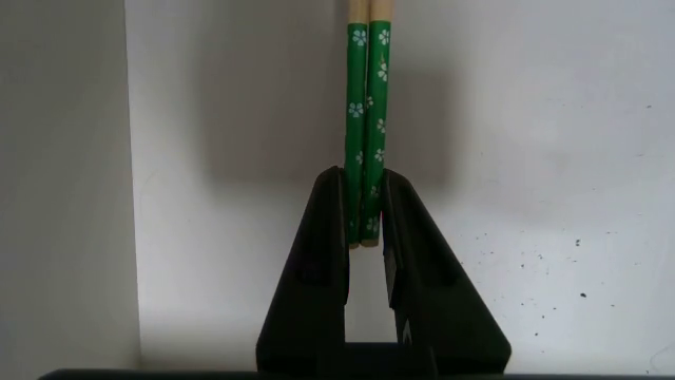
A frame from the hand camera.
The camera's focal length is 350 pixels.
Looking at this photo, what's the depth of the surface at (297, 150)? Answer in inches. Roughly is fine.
5 in
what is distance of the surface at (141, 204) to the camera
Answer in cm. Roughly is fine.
15 cm
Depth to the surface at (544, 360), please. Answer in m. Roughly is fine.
0.15 m
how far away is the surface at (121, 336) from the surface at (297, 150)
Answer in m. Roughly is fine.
0.12 m
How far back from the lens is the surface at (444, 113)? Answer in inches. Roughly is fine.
5 in
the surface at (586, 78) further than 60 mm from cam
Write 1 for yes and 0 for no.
1
